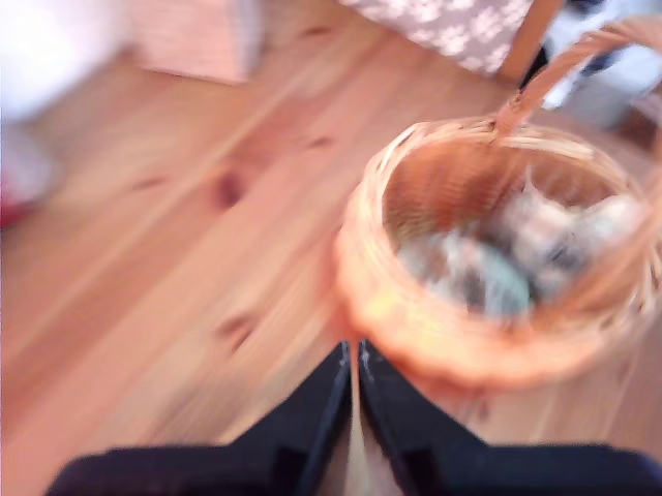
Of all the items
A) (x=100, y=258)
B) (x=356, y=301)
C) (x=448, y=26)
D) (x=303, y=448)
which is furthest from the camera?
(x=448, y=26)

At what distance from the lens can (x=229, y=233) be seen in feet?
1.424

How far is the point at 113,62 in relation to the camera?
51.8 cm

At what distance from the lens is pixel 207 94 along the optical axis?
508 mm

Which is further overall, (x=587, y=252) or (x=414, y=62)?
(x=414, y=62)

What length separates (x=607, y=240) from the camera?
0.329 m

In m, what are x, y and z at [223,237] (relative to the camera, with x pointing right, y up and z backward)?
(-0.105, 0.015, -0.431)

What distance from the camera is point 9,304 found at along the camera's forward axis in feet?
1.280

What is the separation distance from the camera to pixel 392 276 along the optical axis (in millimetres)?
291

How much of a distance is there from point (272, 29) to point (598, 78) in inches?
15.35

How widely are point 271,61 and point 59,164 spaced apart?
0.249m

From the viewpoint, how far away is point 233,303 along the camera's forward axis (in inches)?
15.90

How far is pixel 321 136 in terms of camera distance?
19.40 inches

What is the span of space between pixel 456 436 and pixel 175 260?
0.375 metres

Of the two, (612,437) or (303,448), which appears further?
(612,437)

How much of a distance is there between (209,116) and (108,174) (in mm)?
117

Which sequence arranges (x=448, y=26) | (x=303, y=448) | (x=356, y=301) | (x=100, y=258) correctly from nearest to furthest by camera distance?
(x=303, y=448) → (x=356, y=301) → (x=100, y=258) → (x=448, y=26)

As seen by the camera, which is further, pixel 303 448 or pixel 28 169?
pixel 28 169

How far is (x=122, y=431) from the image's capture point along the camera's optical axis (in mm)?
354

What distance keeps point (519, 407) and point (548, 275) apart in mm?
110

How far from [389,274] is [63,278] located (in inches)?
11.41

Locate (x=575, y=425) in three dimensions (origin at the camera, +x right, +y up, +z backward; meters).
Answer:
(0.190, -0.137, -0.377)

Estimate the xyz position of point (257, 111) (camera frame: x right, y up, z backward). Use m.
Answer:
(-0.087, 0.153, -0.502)
